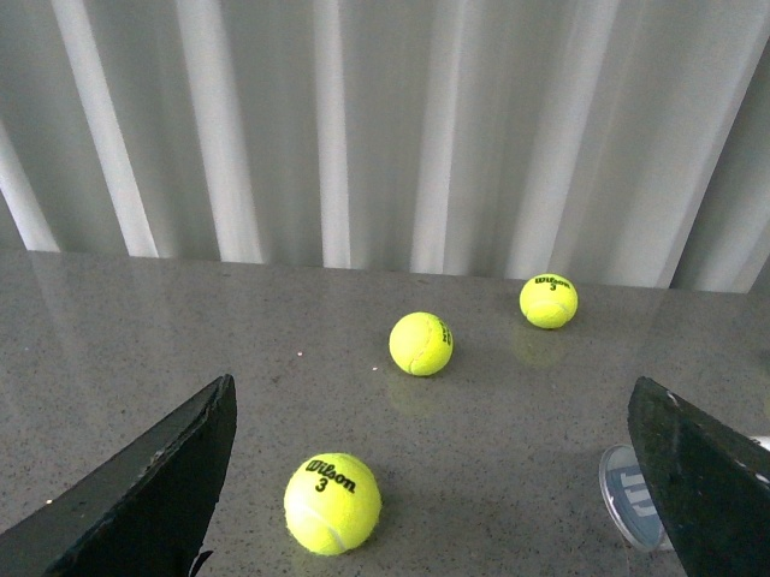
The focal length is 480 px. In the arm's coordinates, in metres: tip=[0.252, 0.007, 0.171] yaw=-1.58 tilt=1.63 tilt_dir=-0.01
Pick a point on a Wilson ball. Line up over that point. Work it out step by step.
Wilson ball: at (333, 503)
Where the gripper would land: below the image
Error right in the image ≈ -0.037 m
Error up in the image ≈ 0.143 m
Image right, in the arm's axes = (cos(yaw), sin(yaw)) = (cos(-1.58), sin(-1.58)) = (-0.009, -1.000)
Image up, in the arm's axes = (-sin(yaw), cos(yaw)) = (1.000, -0.009)
Move = error right · image right + error up · image up = -0.037 · (-0.009, -1.000) + 0.143 · (1.000, -0.009) = (0.143, 0.036) m
Target = tip + move = (0.252, 0.007) + (0.143, 0.036) = (0.395, 0.043) m
Distance to move = √(0.143² + 0.036²) = 0.147 m
Lined up before the move (within 0.02 m)? 0.147 ≥ 0.02, so no
